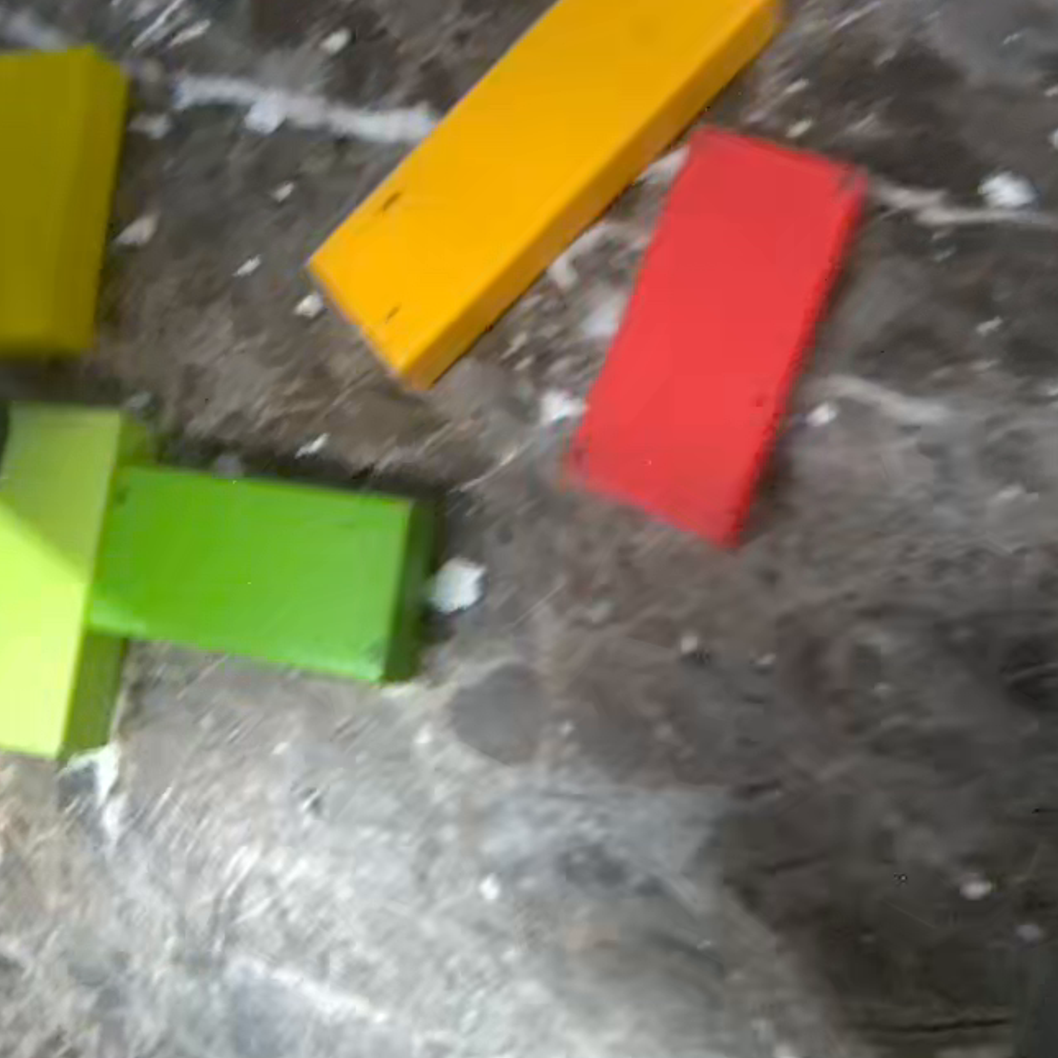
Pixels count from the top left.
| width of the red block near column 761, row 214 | 1.1 inches |
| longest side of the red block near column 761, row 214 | 2.4 inches |
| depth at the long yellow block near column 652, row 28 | 7.6 inches |
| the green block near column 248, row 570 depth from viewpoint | 7.7 inches |
